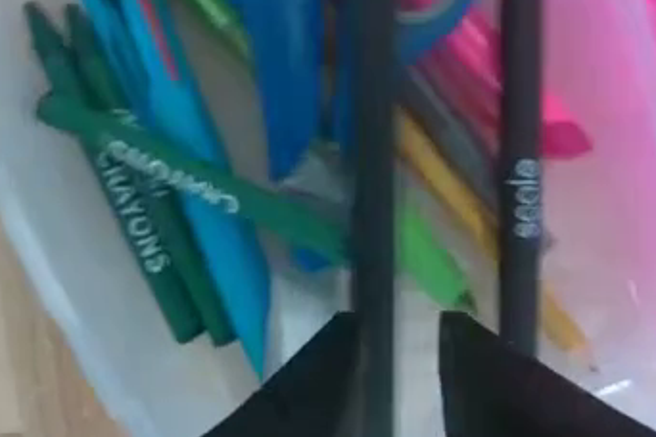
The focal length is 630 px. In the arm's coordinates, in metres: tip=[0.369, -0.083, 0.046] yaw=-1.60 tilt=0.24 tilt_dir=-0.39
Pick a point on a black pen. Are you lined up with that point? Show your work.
Black pen: at (376, 267)
Spot straight below the gripper: (381, 300)
Offset right in the picture: about -0.001 m
Offset up in the picture: about 0.007 m
Picture right, in the arm's axes = (cos(yaw), sin(yaw)) = (cos(-1.60), sin(-1.60)) = (-0.029, -1.000)
Picture up, in the arm's axes = (-sin(yaw), cos(yaw)) = (1.000, -0.029)
Move = offset right * picture right + offset up * picture up = -0.001 * (-0.029, -1.000) + 0.007 * (1.000, -0.029) = (0.007, 0.001) m
New position = tip + move = (0.369, -0.083) + (0.007, 0.001) = (0.376, -0.082) m
Length of the move = sqrt(0.007^2 + 0.001^2) = 0.007 m
Lined up (within 0.02 m)? 0.007 < 0.02, so yes
